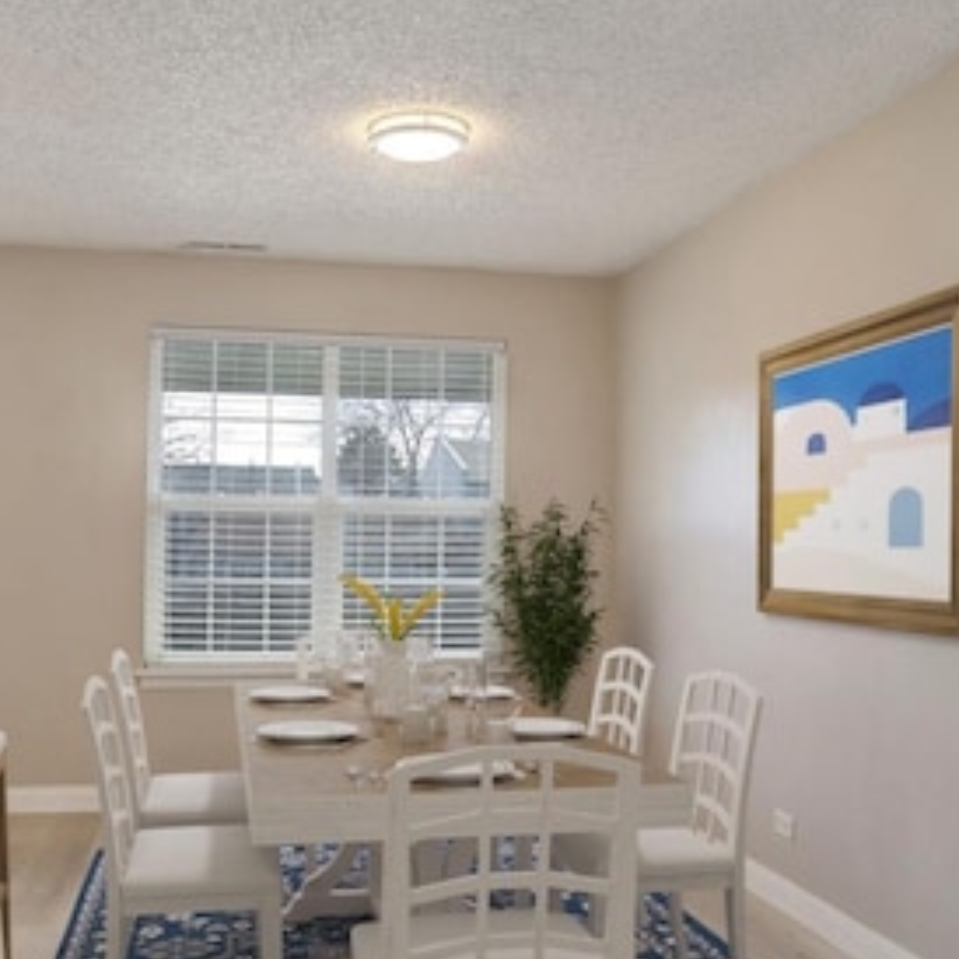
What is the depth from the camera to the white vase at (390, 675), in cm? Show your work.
Edge pixels: (390, 640), (390, 721)
Physical size across the view ~ 22.4 cm
Apparent size = 721 - 640 = 81 px
Focal length ~ 1140 px
Distance from the camera = focal length * physical size / apparent size = 1140 * 22.4 / 81 = 315.3 cm
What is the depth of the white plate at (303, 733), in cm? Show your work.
Edge pixels: (256, 732), (361, 732)
Physical size across the view ~ 26.1 cm
Apparent size = 361 - 256 = 105 px
Distance from the camera = focal length * physical size / apparent size = 1140 * 26.1 / 105 = 283.4 cm
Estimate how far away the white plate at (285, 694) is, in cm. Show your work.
Edge pixels: (248, 696), (331, 693)
Physical size across the view ~ 26.2 cm
Apparent size = sqrt((331 - 248)**2 + (696 - 693)**2) = 83 px
Distance from the camera = focal length * physical size / apparent size = 1140 * 26.2 / 83 = 359.9 cm
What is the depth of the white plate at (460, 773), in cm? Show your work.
Edge pixels: (412, 780), (522, 771)
Physical size across the view ~ 22.6 cm
Apparent size = sqrt((522 - 412)**2 + (780 - 771)**2) = 110 px
Distance from the camera = focal length * physical size / apparent size = 1140 * 22.6 / 110 = 234.2 cm
